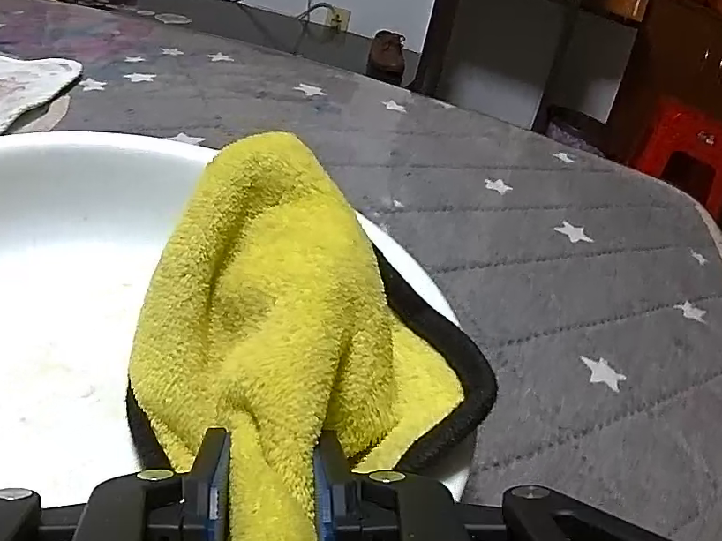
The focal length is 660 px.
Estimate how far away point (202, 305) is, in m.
0.165
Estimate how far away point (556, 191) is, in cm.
41.4
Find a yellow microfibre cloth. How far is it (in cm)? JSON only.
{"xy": [270, 334], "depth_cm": 14.7}
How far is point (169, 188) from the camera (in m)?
0.263
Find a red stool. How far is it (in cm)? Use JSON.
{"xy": [692, 151], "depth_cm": 162.3}
